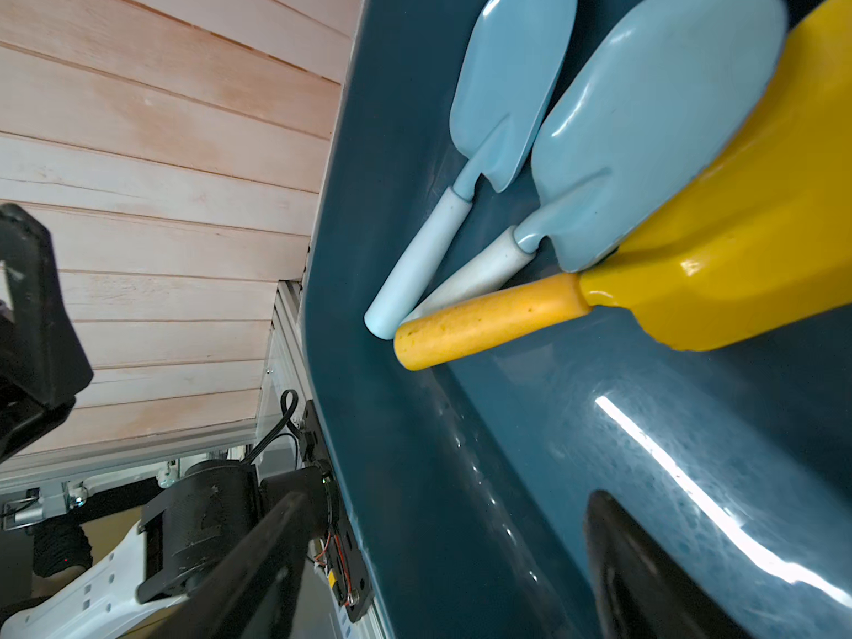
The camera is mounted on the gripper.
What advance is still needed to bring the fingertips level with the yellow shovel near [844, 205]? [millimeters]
23 millimeters.
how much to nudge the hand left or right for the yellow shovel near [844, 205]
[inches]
Right 3.5 inches.
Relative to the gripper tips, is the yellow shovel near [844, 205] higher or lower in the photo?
Higher.
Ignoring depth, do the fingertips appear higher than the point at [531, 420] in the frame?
No.
